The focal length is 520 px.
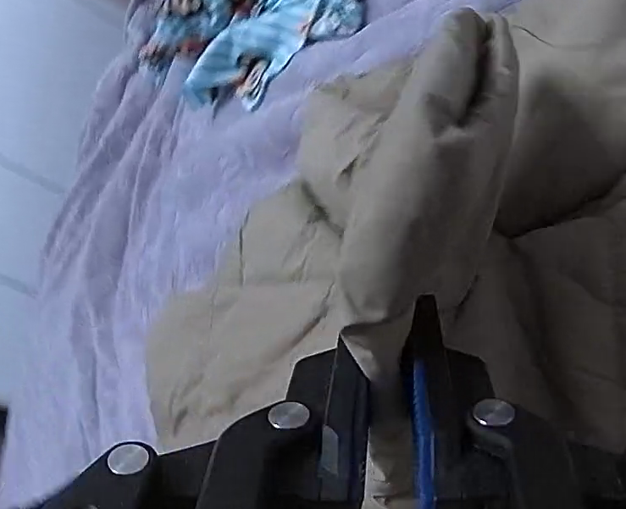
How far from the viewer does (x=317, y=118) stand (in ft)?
1.02

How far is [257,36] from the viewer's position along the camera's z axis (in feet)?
1.60

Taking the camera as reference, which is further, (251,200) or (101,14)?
(101,14)

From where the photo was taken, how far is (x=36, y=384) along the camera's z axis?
0.74 m

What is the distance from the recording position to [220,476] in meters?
0.07

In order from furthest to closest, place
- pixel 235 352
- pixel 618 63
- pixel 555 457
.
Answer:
pixel 235 352 > pixel 618 63 > pixel 555 457

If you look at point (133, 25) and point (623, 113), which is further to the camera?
point (133, 25)

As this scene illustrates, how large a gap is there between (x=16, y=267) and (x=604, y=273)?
1.78m

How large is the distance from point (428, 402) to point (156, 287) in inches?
19.24

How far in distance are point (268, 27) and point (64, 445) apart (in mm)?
557

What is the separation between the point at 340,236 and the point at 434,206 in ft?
0.66

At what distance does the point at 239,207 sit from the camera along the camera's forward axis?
440 millimetres

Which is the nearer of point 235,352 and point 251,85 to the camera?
point 235,352

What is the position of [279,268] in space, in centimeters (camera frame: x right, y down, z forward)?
(-2.1, 0.8, 31.8)

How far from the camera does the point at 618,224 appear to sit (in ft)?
0.56

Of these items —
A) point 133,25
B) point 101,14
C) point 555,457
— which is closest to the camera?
point 555,457

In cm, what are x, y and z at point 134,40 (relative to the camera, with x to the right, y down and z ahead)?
(-39.5, -44.1, 99.8)

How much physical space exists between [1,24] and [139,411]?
1.75 meters

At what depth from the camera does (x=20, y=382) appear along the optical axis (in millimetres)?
811

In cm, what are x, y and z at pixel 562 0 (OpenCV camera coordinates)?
(10.5, -10.7, 18.3)

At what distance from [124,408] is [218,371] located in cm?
23.1

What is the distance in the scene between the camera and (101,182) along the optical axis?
2.688ft

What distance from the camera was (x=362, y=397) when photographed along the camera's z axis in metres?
0.09
